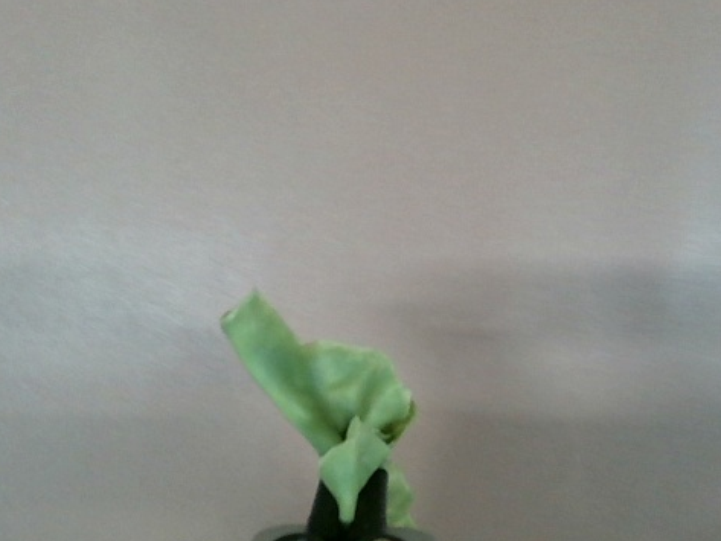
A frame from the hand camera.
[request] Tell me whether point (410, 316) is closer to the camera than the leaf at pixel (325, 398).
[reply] No
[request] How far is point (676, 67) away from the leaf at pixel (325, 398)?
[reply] About 0.217 m
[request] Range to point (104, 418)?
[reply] About 0.256 m
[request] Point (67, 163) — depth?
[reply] About 0.261 m
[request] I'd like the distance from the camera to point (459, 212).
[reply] About 0.254 m
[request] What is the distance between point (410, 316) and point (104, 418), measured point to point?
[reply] About 0.139 m
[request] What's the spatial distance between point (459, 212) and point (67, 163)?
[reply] About 0.169 m
